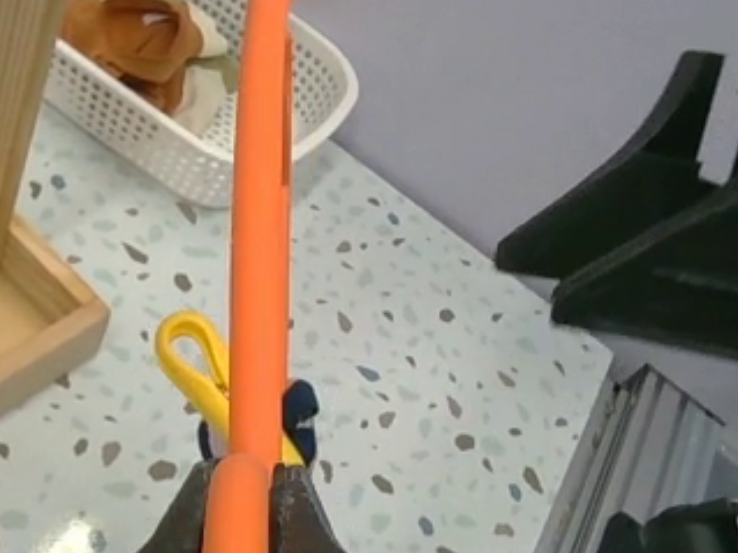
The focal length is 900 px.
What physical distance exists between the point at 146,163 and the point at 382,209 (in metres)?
0.251

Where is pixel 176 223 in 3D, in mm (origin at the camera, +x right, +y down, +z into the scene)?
(-166, -46, 773)

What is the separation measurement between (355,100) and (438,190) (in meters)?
0.124

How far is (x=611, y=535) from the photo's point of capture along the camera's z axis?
757mm

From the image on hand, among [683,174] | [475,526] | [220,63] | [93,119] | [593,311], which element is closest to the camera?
[593,311]

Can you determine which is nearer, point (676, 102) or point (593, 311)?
point (593, 311)

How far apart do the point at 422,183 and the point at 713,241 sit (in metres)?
0.643

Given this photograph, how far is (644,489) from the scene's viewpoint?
2.704 ft

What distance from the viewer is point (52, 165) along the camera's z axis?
75.1cm

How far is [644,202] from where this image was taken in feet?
1.258

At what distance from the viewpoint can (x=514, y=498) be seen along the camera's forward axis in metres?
0.752

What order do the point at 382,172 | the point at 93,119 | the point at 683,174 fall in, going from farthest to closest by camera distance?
the point at 382,172
the point at 93,119
the point at 683,174

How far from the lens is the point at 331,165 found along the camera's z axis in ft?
3.020

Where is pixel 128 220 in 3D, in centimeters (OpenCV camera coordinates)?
(-20.3, -4.6, 75.0)

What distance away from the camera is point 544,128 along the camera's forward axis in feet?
2.795

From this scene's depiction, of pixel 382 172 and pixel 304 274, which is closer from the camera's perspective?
pixel 304 274

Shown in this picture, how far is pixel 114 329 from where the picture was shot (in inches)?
26.65

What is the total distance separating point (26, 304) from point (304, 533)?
1.944 ft

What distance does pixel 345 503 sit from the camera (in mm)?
673

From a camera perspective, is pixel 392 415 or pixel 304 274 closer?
pixel 392 415

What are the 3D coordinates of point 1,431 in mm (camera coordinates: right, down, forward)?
(-247, 104, 584)

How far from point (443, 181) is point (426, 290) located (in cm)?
12.6

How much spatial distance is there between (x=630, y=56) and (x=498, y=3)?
12.2 cm
